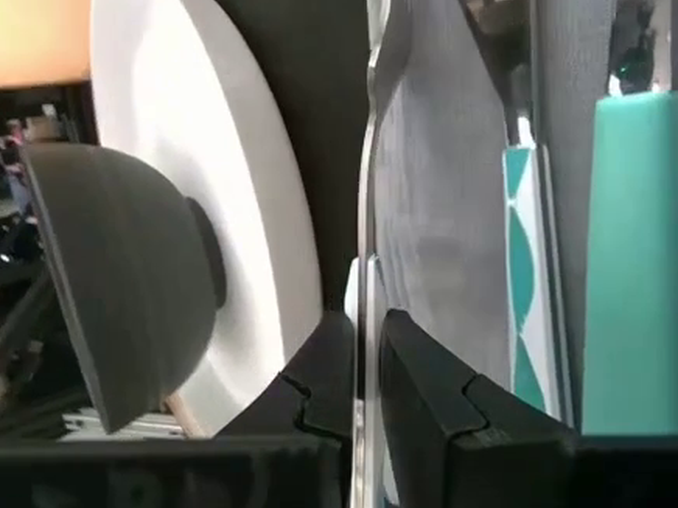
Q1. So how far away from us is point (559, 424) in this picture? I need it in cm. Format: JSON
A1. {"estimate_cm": 6.1}

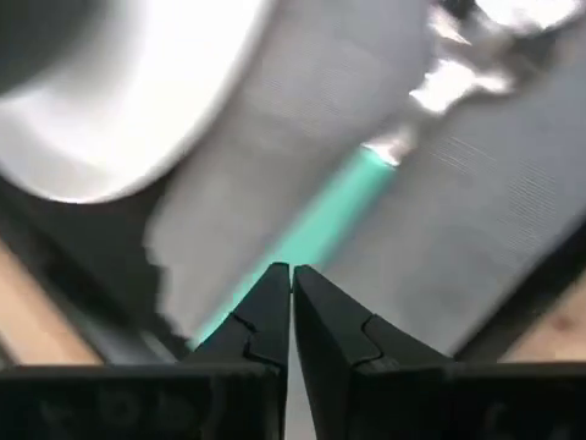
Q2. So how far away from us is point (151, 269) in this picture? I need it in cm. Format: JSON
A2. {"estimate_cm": 20.2}

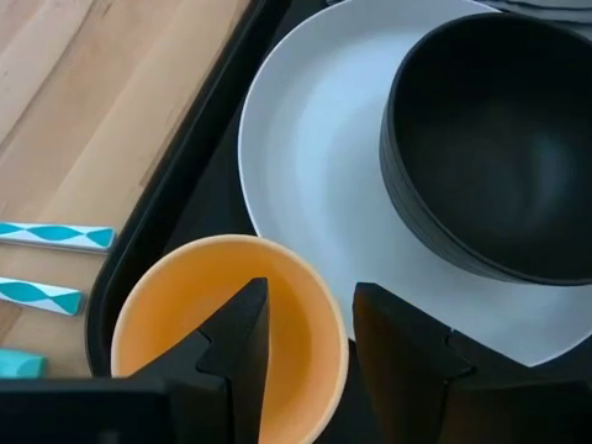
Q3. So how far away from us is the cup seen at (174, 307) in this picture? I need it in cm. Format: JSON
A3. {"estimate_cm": 16.0}

